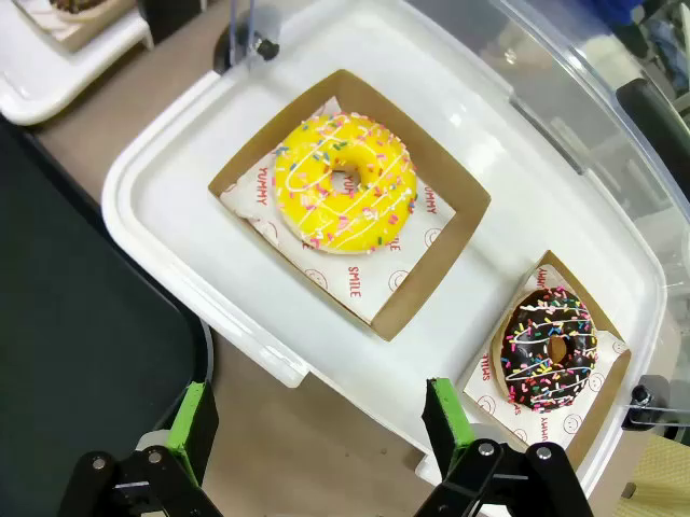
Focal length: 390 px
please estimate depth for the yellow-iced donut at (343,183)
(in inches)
Roughly 9.6 inches.

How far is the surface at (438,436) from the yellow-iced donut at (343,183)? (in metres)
Roughly 0.172 metres.

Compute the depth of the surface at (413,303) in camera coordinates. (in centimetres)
Roughly 24.4 centimetres.

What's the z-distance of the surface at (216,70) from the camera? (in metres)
Roughly 0.234 metres.

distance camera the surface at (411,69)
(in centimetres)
Roughly 30.4 centimetres.

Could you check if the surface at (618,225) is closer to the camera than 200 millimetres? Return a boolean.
False

